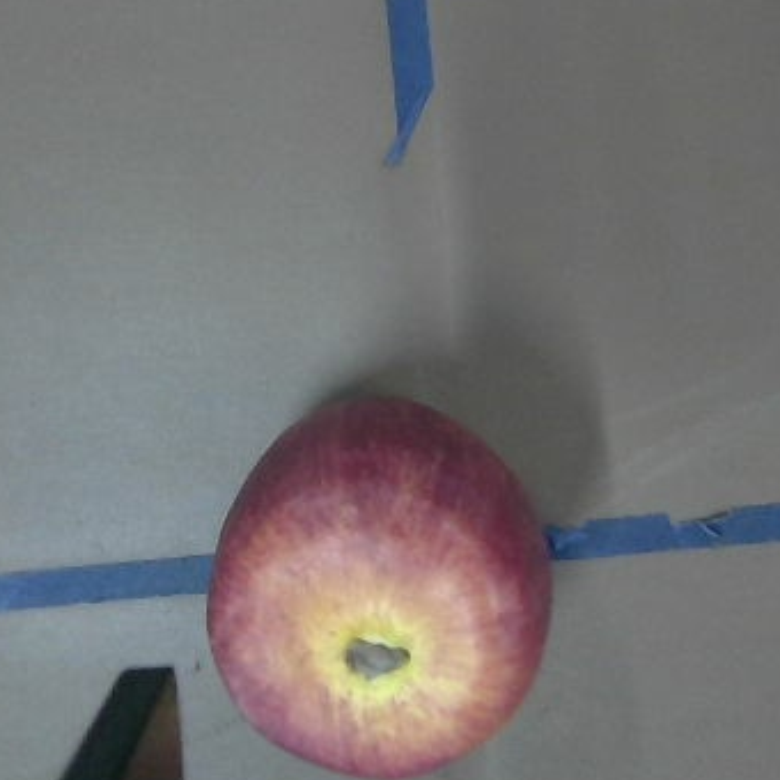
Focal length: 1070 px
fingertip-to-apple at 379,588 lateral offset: Left 0.02 metres.
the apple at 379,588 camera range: 0.20 metres.
